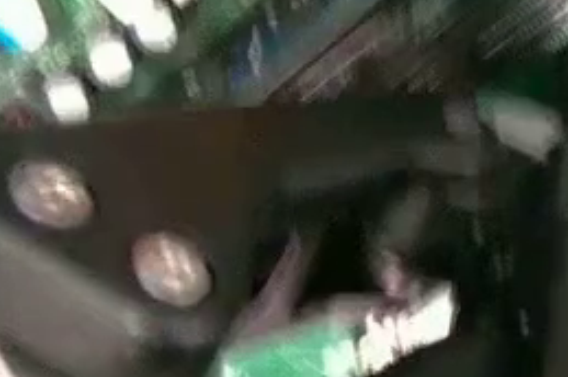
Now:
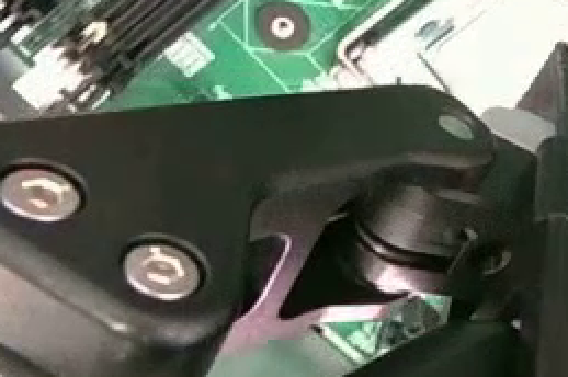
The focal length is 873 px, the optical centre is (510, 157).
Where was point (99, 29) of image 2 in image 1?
hidden
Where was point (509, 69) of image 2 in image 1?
hidden
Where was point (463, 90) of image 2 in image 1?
hidden
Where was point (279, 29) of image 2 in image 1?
hidden
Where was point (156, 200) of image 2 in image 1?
on the gripper
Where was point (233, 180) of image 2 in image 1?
on the gripper
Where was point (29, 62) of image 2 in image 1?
out of view
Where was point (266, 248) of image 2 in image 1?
on the gripper
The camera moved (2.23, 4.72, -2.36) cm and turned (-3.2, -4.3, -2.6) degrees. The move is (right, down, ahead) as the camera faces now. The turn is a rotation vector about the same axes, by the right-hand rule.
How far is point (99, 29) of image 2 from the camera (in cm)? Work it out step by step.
Same point in image 1: hidden, so can't triangulate
Depth ≈ 18.3 cm
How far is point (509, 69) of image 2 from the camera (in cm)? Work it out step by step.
Same point in image 1: hidden, so can't triangulate
Depth ≈ 19.8 cm
